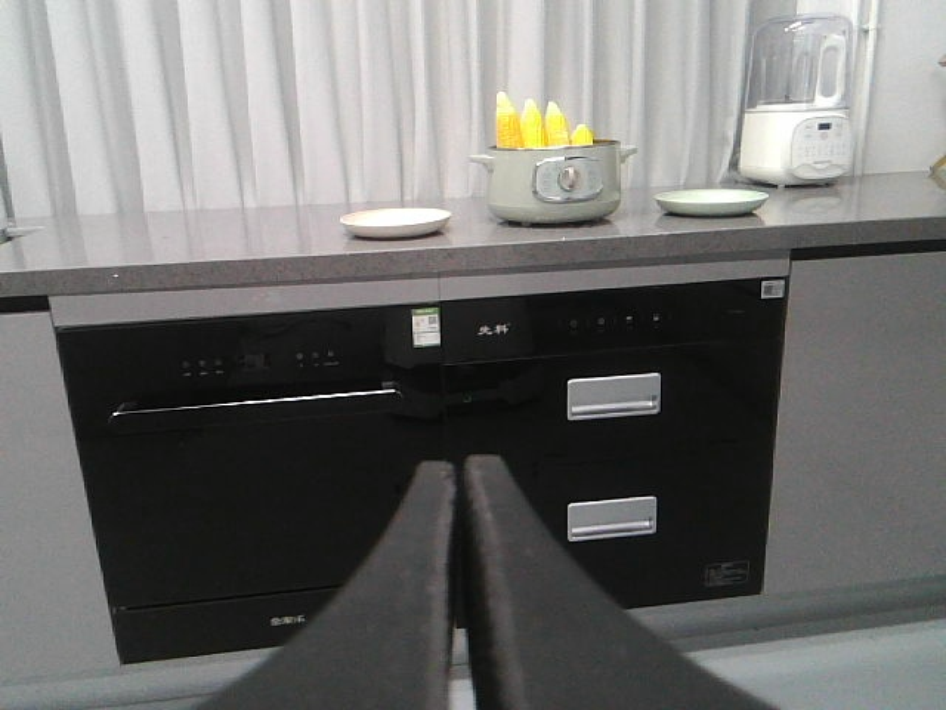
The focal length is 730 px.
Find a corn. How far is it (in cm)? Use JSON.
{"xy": [507, 119], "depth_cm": 129.2}
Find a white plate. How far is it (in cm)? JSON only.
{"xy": [720, 200], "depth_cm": 137.1}
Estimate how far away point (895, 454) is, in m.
1.346
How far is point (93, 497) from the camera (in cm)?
118.2
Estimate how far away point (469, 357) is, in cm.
120.6
